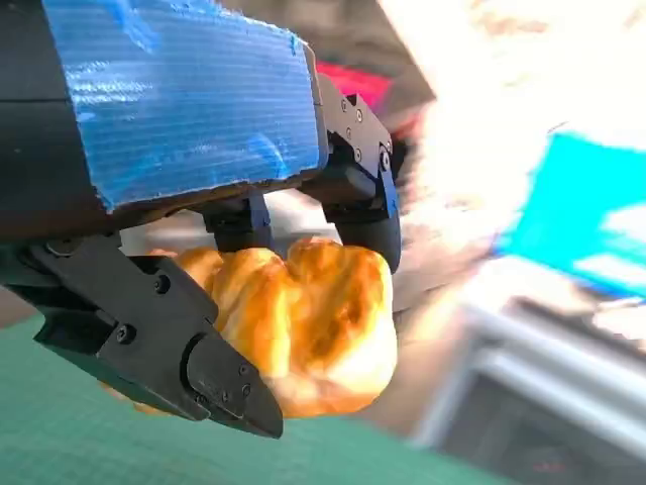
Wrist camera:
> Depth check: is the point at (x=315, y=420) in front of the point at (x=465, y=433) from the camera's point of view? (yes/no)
Yes.
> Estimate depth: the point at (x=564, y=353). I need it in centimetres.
Around 80.8 centimeters.
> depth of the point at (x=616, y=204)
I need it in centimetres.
Around 91.3 centimeters.
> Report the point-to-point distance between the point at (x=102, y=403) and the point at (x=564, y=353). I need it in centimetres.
Around 84.9 centimeters.
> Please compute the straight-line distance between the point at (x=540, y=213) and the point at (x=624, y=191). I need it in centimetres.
Around 17.7 centimeters.
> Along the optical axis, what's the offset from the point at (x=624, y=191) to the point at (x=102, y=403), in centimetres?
Around -62.4 centimeters.
